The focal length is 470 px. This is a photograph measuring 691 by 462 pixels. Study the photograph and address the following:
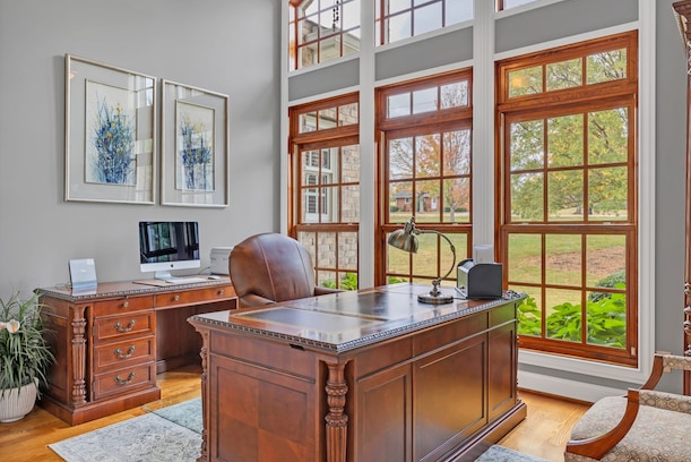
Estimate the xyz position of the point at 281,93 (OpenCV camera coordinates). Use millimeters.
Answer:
(-732, -1560, 5375)

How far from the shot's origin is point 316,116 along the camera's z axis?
5223 millimetres

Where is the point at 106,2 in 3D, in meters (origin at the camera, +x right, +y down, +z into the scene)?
(-1.96, -1.87, 3.87)

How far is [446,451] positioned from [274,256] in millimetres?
1591

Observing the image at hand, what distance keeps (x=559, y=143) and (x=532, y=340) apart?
1564mm

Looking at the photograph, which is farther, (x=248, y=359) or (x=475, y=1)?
(x=475, y=1)

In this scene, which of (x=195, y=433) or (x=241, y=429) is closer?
(x=241, y=429)

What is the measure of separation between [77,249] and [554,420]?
3.69m

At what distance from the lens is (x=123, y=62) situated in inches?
157

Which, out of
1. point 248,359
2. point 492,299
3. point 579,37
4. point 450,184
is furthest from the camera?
point 450,184

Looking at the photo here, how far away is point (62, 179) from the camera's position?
3.62m

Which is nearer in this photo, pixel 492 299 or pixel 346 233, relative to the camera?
pixel 492 299

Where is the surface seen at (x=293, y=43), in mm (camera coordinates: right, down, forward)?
(-594, -2139, 5406)

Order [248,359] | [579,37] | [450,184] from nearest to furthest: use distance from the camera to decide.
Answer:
[248,359] → [579,37] → [450,184]

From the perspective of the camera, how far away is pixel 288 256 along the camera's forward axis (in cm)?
333

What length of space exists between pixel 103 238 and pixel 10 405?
135 cm

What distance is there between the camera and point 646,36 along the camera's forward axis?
318 centimetres

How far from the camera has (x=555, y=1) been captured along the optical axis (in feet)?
11.7

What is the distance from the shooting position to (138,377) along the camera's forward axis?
136 inches

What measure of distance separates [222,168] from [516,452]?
11.8ft

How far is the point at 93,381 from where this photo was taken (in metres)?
3.18

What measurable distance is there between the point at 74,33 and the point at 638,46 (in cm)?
415

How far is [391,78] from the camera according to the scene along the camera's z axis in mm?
4482
